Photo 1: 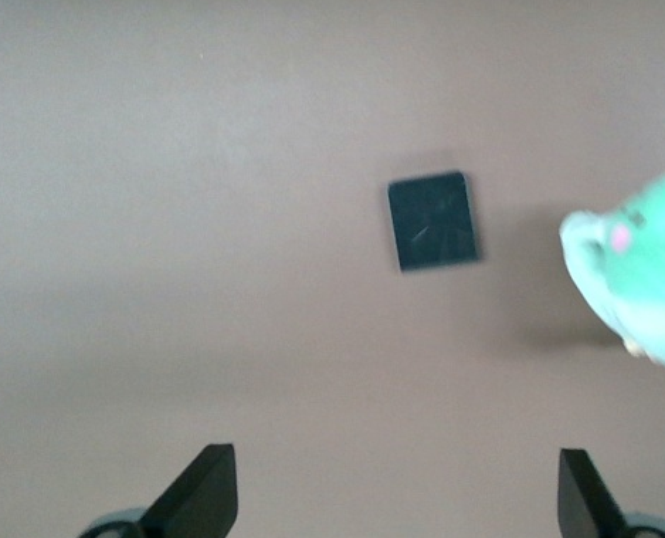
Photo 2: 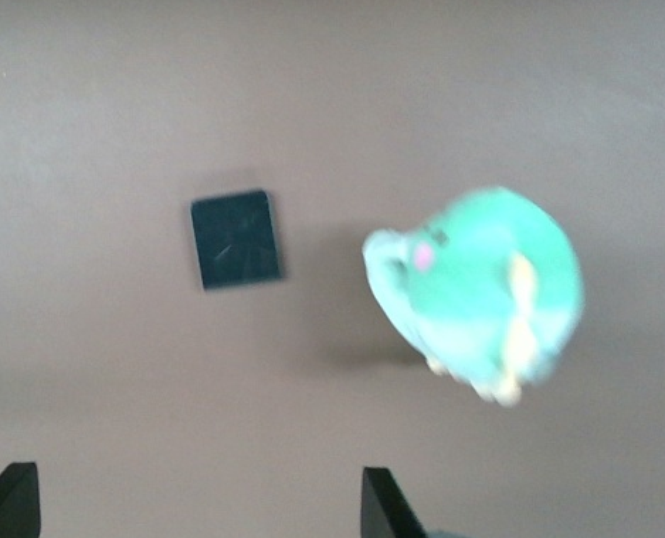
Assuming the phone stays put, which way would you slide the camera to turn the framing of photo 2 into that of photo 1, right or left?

left

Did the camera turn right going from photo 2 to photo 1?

no

